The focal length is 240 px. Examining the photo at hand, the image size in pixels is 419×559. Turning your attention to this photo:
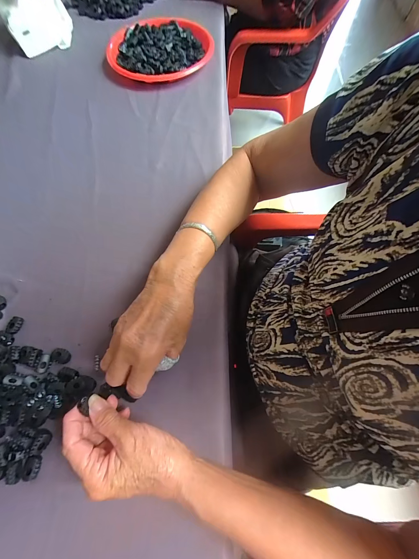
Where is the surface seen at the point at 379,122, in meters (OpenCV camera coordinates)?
(0.140, -0.129, 0.199)

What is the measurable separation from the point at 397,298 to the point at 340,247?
0.242 feet

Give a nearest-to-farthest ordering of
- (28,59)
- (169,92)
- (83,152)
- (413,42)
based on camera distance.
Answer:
(413,42) → (83,152) → (169,92) → (28,59)

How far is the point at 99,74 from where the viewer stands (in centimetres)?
52.5

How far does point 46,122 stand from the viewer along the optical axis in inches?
18.63

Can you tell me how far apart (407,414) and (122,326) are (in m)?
0.25

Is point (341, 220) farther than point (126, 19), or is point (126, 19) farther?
point (126, 19)

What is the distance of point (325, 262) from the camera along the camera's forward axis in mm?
256

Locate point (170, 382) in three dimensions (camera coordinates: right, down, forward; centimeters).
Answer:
(-4.8, 12.6, 29.6)

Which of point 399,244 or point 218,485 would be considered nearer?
point 399,244

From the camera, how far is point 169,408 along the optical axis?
289 mm

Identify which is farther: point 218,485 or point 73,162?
point 73,162

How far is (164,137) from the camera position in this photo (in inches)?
18.03

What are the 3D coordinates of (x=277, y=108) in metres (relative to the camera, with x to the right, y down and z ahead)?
(0.243, -0.616, 0.874)

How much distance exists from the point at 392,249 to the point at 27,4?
0.85 metres

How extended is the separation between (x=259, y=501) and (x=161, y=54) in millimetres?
764

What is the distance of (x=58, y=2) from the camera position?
56.9 cm

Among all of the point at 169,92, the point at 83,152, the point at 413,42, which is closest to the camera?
the point at 413,42

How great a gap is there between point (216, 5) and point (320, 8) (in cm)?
26.6

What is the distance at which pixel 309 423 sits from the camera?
0.28m

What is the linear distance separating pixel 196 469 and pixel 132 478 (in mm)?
58

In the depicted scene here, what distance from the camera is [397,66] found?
188 millimetres

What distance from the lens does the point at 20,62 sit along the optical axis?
0.55m
